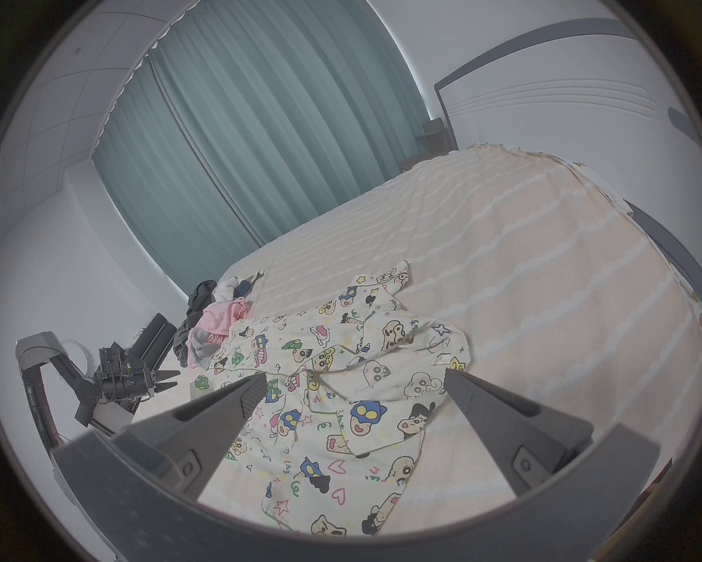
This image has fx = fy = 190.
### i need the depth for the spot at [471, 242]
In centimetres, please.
31.2 centimetres

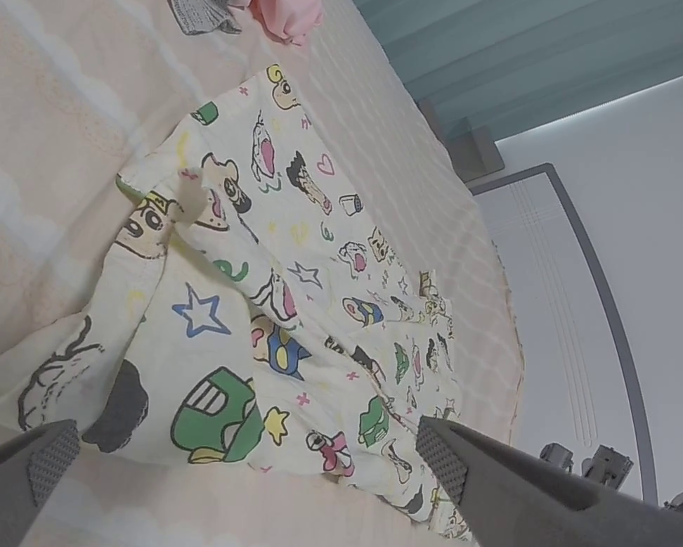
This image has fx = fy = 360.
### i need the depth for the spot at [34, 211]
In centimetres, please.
10.2 centimetres

